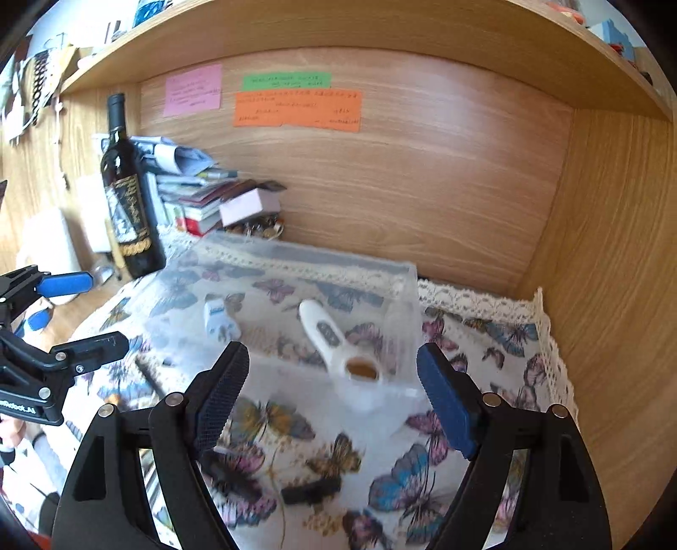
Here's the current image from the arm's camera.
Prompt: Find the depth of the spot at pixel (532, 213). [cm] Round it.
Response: 30 cm.

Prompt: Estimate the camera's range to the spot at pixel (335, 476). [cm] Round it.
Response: 16 cm.

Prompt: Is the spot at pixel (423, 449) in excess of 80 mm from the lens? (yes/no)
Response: Yes.

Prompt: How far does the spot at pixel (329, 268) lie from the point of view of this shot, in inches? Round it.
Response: 14 in.

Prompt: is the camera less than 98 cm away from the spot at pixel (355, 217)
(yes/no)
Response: Yes.

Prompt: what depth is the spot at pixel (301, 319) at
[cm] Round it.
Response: 28 cm.

